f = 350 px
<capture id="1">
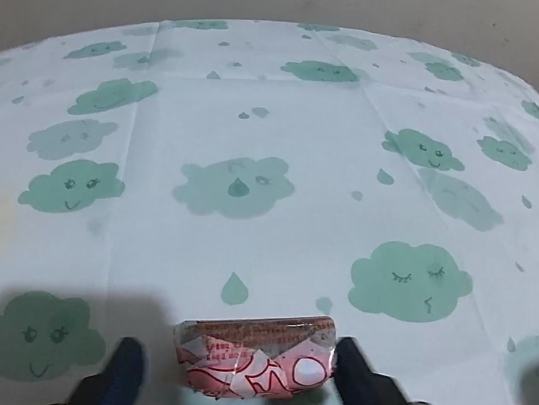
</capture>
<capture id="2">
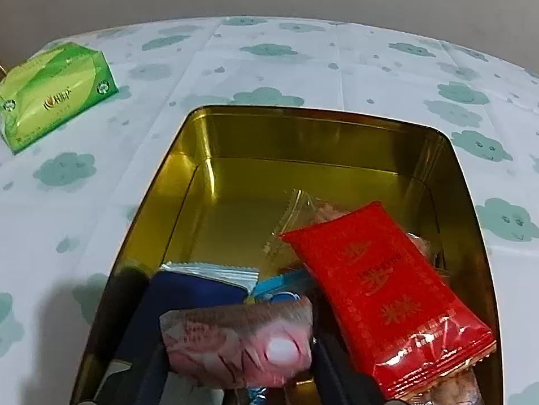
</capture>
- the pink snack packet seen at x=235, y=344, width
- Probably around 2.7 centimeters.
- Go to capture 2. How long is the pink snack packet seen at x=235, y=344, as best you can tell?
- I'd say 4.4 centimeters.
